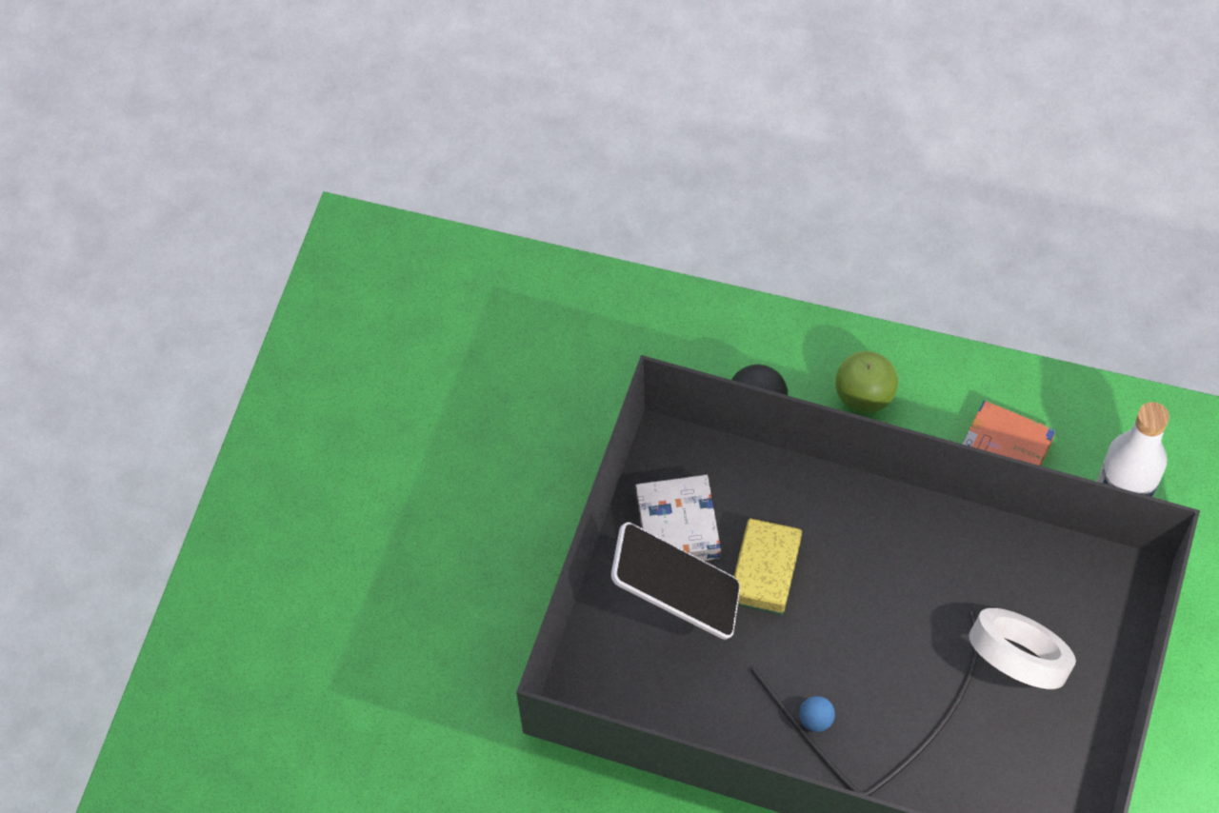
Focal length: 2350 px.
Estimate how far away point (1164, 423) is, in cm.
232.2
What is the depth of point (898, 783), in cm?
239.5
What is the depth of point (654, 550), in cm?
241.2
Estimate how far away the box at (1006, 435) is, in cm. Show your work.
True size ~ 8.4 cm
Opposite edges: (973, 422), (1046, 452)
Size in the image = sqrt((1046 - 973)**2 + (452 - 422)**2) = 79 px
Depth = focal length * true size / size in the image = 2350 * 8.4 / 79 = 249.9 cm
